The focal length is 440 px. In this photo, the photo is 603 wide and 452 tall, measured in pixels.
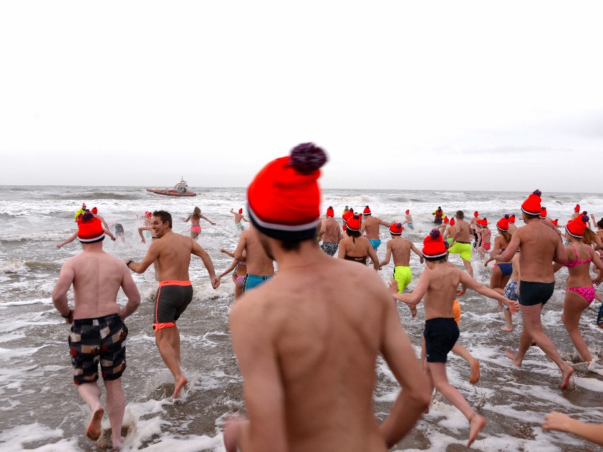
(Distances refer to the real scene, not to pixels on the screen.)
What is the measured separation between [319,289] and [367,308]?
0.19m

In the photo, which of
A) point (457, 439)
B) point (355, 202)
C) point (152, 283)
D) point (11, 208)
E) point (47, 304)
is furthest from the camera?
point (355, 202)

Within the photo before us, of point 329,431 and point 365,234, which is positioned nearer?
point 329,431

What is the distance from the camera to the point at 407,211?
18510 mm

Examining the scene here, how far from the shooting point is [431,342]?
446 centimetres

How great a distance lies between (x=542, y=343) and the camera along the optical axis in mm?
5175

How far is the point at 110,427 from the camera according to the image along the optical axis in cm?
438

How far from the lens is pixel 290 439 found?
1425mm

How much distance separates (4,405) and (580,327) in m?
8.63

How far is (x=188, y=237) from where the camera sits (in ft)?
18.4

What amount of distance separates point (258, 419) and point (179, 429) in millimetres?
3696

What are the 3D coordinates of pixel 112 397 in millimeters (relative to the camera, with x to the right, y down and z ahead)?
(-1734, 1571, 4090)

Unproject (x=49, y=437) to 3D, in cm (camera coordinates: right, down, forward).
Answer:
(-244, 205, 433)

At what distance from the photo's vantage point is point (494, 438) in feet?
13.8

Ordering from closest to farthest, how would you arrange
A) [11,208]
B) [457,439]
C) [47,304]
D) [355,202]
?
[457,439] → [47,304] → [11,208] → [355,202]

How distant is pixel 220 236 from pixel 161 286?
16.2 m

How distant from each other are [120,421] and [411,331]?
4.77 m

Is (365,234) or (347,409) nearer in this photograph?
(347,409)

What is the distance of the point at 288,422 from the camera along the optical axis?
1.40 m

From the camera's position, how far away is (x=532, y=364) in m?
6.01

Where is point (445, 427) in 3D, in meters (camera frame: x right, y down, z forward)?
(1.44, 2.02, 4.41)

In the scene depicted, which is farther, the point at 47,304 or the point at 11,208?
the point at 11,208

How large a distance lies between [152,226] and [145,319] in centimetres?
307
